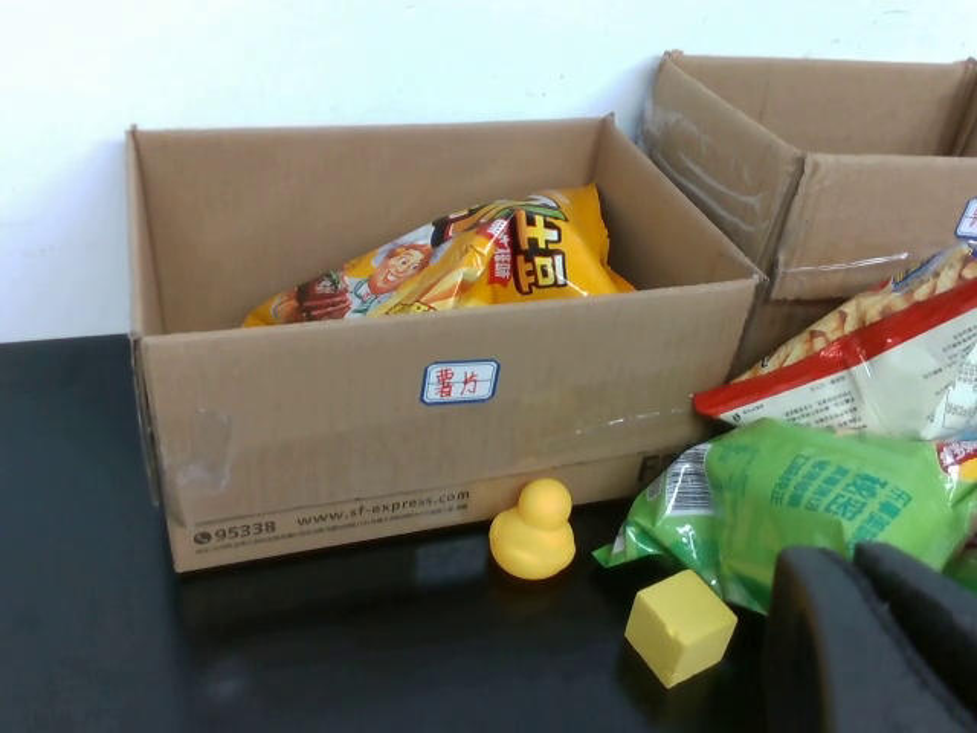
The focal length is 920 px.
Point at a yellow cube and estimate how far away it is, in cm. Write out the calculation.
Pixel: (680, 625)
Endpoints: (648, 588), (712, 665)
Size in the image = sqrt((712 - 648)^2 + (665 - 588)^2) = 100 px
True size: about 4.9 cm
Depth = focal length * true size / size in the image = 920 * 4.9 / 100 = 45.1 cm
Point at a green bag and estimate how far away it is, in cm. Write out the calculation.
Pixel: (774, 484)
Endpoints: (636, 500), (965, 539)
Size in the image = sqrt((965 - 636)^2 + (539 - 500)^2) = 331 px
True size: about 16.7 cm
Depth = focal length * true size / size in the image = 920 * 16.7 / 331 = 46.4 cm
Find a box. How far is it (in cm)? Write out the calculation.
Pixel: (296, 439)
Endpoints: (135, 351), (739, 335)
Size in the image = sqrt((739 - 135)^2 + (351 - 335)^2) = 604 px
True size: about 30.7 cm
Depth = focal length * true size / size in the image = 920 * 30.7 / 604 = 46.8 cm
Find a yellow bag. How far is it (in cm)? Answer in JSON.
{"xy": [538, 248], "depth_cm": 54.6}
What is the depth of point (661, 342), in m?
0.49
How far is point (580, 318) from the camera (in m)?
0.46
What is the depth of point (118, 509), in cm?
51.5
